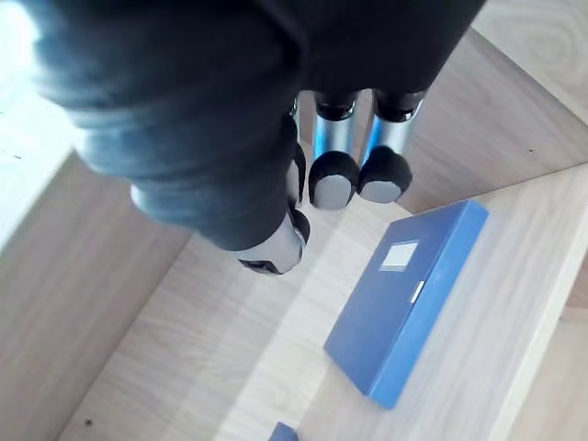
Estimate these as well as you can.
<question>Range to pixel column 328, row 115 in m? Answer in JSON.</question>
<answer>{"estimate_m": 0.118}</answer>
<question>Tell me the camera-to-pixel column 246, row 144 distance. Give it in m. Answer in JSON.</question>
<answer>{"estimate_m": 0.060}</answer>
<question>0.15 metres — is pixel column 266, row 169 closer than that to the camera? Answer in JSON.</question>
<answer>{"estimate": true}</answer>
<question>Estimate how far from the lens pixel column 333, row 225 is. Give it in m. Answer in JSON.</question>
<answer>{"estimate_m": 0.535}</answer>
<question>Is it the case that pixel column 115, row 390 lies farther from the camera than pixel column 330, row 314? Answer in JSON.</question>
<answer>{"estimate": false}</answer>
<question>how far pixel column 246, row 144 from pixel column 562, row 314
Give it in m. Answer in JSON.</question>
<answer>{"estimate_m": 0.709}</answer>
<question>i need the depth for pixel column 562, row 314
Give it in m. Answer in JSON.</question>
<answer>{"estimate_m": 0.502}</answer>
